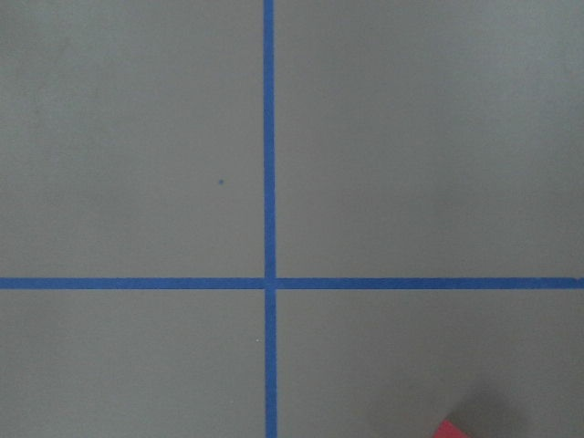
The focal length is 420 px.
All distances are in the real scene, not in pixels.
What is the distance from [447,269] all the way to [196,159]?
247mm

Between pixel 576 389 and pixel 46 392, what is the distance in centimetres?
45.8

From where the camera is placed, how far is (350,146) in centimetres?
38.9

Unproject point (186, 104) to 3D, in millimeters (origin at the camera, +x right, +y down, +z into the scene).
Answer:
(-99, -109, 396)

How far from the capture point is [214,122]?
0.394 meters

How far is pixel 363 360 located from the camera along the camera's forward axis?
0.367 m

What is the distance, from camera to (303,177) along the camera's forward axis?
15.21 inches

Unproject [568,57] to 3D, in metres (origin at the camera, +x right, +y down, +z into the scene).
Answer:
(0.261, -0.154, 0.397)

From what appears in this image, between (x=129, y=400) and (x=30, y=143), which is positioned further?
(x=30, y=143)

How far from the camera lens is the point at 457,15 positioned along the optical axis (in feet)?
1.324

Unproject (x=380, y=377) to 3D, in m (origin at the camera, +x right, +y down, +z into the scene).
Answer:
(0.077, 0.135, 0.365)

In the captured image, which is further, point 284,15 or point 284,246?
point 284,15

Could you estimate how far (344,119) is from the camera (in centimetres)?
39.2

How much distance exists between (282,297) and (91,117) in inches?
9.64

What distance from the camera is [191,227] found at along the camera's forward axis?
0.383 metres

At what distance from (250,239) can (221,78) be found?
15.4cm

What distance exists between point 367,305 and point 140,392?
0.212 metres

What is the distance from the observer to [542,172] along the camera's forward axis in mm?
384

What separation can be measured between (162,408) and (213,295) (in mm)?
105

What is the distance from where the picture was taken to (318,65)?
0.399m

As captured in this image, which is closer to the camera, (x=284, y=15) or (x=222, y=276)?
(x=222, y=276)
